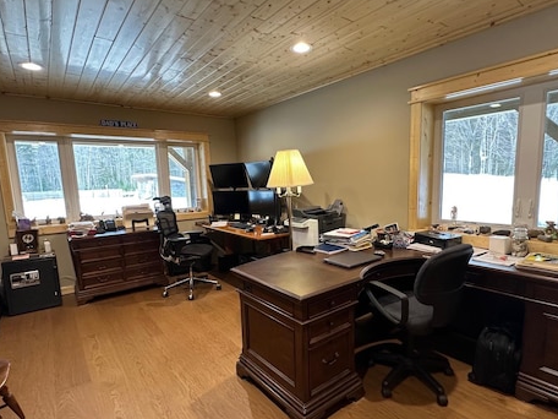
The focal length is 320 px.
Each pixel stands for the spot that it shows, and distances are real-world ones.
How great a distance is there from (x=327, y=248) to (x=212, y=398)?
4.38 ft

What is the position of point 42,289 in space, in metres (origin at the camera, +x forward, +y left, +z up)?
(3.68, 2.66, -0.92)

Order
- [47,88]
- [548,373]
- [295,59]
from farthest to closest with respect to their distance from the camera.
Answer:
[47,88] → [295,59] → [548,373]

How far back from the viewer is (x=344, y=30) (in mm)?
2375

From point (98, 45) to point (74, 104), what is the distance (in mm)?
2068

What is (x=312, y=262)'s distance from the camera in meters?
2.28

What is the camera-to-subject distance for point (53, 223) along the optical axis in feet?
14.0

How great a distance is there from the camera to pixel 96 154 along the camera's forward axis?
14.9 feet

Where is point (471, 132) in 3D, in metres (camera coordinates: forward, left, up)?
(2.72, -1.65, 0.64)

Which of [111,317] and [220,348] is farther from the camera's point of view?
[111,317]

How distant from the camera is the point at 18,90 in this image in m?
3.75

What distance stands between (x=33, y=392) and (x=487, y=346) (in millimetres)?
3058

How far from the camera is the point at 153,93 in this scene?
157 inches

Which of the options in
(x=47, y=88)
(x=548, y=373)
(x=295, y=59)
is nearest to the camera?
(x=548, y=373)

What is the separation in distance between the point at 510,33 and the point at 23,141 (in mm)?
5131

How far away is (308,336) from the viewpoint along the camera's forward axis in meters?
1.73

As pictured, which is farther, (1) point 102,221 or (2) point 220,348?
(1) point 102,221

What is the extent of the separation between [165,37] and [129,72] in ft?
3.29

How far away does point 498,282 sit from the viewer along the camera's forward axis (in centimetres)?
199

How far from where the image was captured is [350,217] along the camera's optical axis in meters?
3.60

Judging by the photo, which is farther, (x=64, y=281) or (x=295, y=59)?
(x=64, y=281)

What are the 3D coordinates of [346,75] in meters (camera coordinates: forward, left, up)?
(3.38, -0.71, 1.38)

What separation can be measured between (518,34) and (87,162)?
4.86 m
